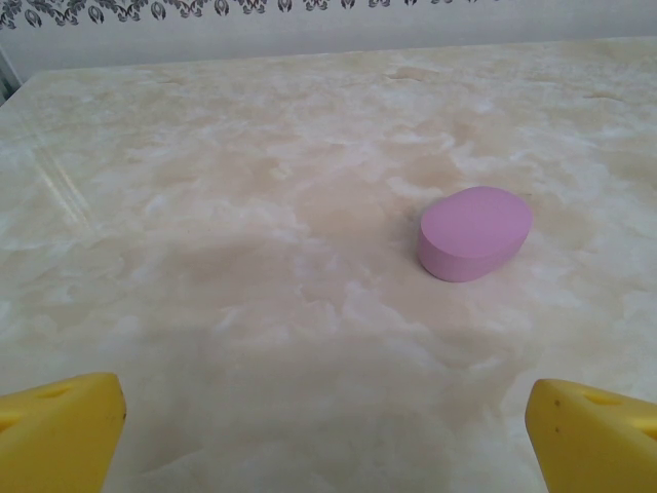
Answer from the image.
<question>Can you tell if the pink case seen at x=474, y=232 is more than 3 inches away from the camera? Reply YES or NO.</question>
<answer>YES</answer>
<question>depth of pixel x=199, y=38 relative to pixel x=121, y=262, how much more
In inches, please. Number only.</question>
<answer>7.0</answer>
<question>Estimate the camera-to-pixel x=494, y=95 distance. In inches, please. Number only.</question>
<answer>13.0</answer>
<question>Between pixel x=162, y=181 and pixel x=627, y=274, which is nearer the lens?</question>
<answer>pixel x=627, y=274</answer>
